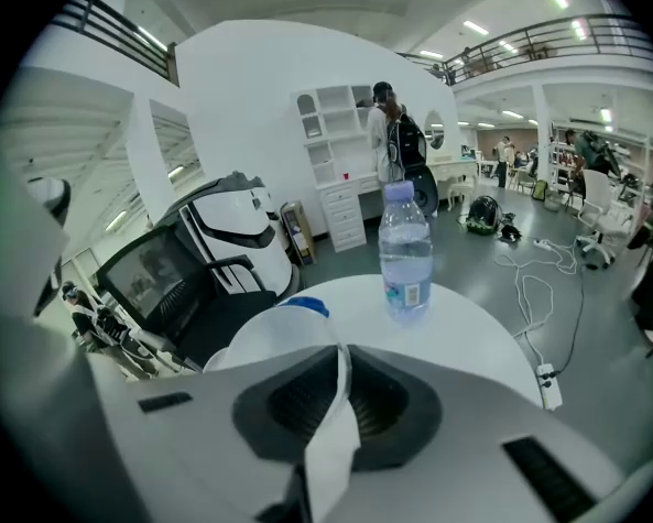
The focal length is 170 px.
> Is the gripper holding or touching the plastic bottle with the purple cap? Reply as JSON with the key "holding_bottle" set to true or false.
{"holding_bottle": false}
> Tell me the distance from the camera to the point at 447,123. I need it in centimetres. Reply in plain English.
Close to 178.4 cm.
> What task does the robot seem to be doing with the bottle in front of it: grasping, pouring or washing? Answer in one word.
Grasping
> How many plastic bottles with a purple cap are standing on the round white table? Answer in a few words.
Just one bottle.
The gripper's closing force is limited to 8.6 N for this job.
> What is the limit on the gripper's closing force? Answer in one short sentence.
The closing force is limited to 8.6 N.
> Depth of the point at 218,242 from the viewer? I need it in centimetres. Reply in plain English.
That's 87.3 cm.
